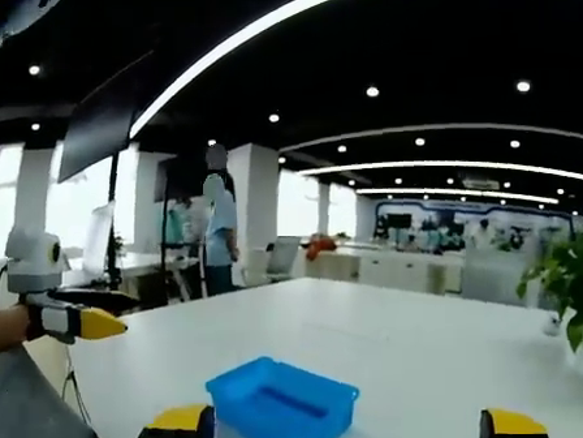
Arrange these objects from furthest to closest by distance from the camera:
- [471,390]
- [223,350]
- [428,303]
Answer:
[428,303] → [223,350] → [471,390]

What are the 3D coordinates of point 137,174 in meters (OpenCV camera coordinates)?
(-2.519, -0.843, 3.954)

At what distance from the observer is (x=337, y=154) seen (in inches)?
202.58

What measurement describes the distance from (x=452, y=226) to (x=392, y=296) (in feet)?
13.856

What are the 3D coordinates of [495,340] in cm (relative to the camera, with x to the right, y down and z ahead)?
(48.6, 27.6, 47.8)

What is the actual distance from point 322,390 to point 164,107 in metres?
3.949

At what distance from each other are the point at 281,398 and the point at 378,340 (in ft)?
1.011

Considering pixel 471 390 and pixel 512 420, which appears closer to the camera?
pixel 512 420

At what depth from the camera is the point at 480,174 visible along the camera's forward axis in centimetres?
419.8

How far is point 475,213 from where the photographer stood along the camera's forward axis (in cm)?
416.9

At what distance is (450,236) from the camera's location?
169.52 inches

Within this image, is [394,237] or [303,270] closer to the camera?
[303,270]

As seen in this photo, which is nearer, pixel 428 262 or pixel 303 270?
pixel 428 262

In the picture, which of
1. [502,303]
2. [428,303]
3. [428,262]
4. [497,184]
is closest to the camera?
[428,303]

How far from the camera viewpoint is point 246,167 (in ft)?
13.819

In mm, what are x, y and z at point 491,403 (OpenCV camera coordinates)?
(288, 262, 254)

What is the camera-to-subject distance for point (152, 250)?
4.124m

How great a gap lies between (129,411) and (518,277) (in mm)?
1929

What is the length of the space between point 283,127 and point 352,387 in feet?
13.487

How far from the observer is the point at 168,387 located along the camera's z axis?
0.347 metres

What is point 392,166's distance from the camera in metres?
4.750

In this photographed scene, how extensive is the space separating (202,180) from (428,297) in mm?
1701

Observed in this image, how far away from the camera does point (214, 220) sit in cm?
220.3
